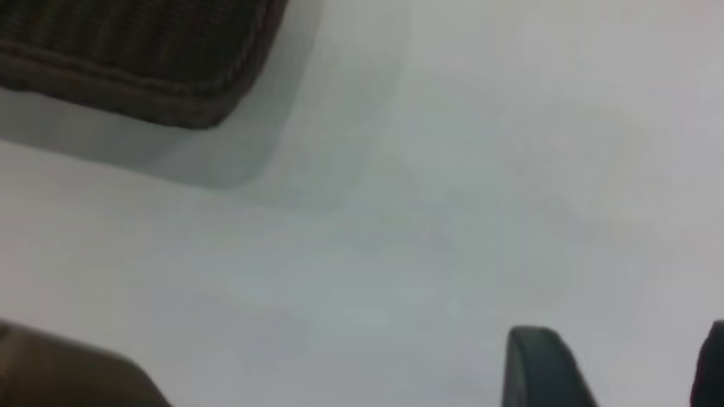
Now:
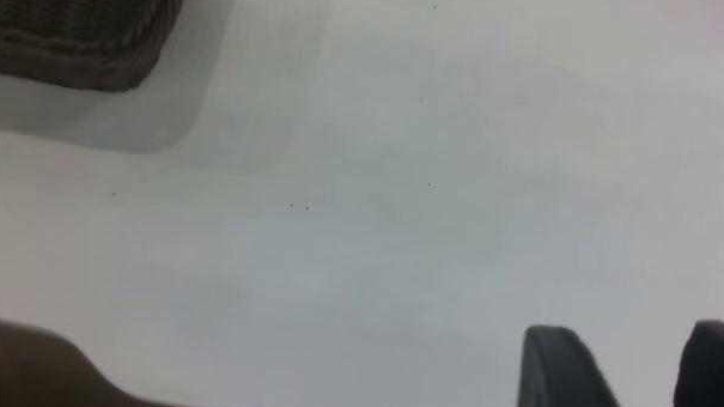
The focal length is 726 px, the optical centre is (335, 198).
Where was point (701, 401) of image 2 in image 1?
on the gripper
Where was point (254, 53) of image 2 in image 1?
[330, 98]
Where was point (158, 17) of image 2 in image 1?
[248, 62]
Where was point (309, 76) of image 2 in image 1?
[382, 122]
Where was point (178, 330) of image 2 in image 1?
[245, 364]
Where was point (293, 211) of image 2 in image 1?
[361, 253]
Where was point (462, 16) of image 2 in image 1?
[535, 71]
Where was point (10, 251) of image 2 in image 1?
[90, 277]
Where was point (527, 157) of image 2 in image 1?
[597, 213]
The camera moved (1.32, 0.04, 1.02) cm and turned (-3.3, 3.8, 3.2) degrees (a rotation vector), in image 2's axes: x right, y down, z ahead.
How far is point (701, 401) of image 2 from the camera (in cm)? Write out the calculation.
In image 1: it moves with the camera, so can't triangulate
Estimated depth ≈ 11.9 cm
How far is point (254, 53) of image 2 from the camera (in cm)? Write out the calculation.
In image 1: (330, 98)
Lens distortion: small
Corrected for the turn = (330, 98) rotated by (3.3, -3.8, -3.2) degrees = (275, 56)
Shift in x = 275 - 254 = 21 px
Pixels from centre = 275 - 335 = -60 px
Depth = (focal length × move right - pixels from centre × move ahead) / shift = (726 × 1.32 - (-60) × 1.02) / 21 = (958.32 - (-61.2)) / 21 = 1019.52 / 21 = 48.5 cm
